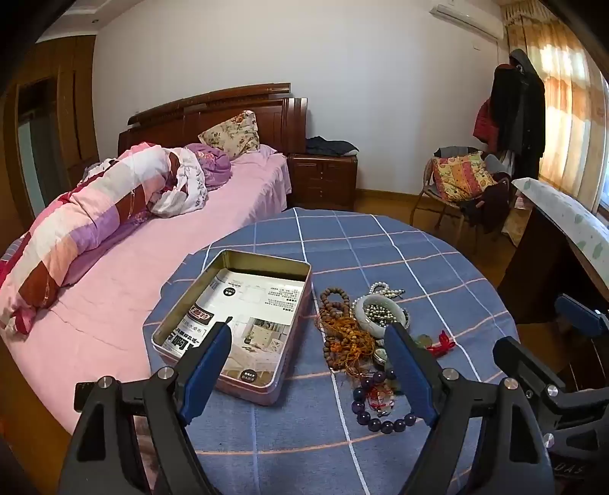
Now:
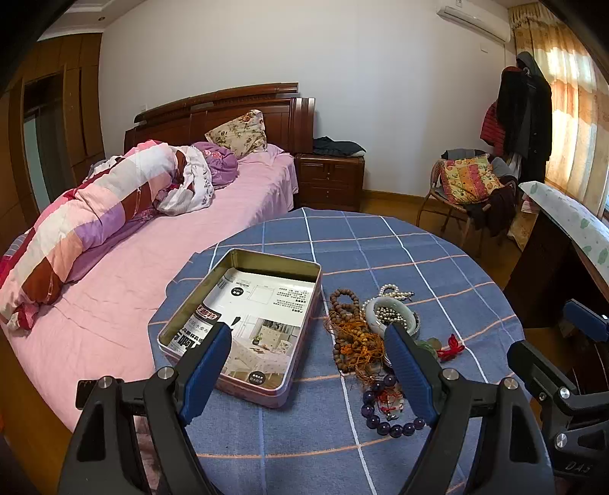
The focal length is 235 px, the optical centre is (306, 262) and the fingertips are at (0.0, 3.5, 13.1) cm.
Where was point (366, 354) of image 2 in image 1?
[355, 351]
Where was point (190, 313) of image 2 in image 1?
[183, 314]
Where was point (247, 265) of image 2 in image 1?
[239, 266]
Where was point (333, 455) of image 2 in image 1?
[325, 451]
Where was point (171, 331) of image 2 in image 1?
[165, 331]
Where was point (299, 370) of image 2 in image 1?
[290, 367]
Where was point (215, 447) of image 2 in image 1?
[209, 445]
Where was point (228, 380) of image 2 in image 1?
[221, 378]
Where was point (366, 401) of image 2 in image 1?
[356, 397]
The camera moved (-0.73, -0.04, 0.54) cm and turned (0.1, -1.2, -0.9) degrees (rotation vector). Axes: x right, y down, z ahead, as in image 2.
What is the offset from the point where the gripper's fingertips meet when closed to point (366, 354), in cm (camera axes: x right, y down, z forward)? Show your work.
Match in image 1: (355, 351)
Lens distortion: small
Without the rotation = (355, 351) rotated by (-0.1, 1.2, 0.9) degrees = (359, 353)
Parallax in x = 359 - 366 = -7 px, too small to triangulate
Depth ≈ 23.3 cm
Right of the camera ≈ 6.4 cm
Down from the camera ≈ 9.8 cm
From the fingertips = (right, down, depth) - fingertips = (6.4, 9.8, 23.3) - (0.0, 3.5, 13.1) = (6.4, 6.3, 10.2) cm
Between the fingers? no
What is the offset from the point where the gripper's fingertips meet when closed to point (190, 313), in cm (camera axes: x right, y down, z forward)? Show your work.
Match in image 1: (183, 314)
Lens distortion: too large to triangulate
Depth ≈ 27.8 cm
Right of the camera ≈ -15.4 cm
Down from the camera ≈ 6.7 cm
From the fingertips = (right, down, depth) - fingertips = (-15.4, 6.7, 27.8) - (0.0, 3.5, 13.1) = (-15.4, 3.2, 14.7) cm
Between the fingers? no
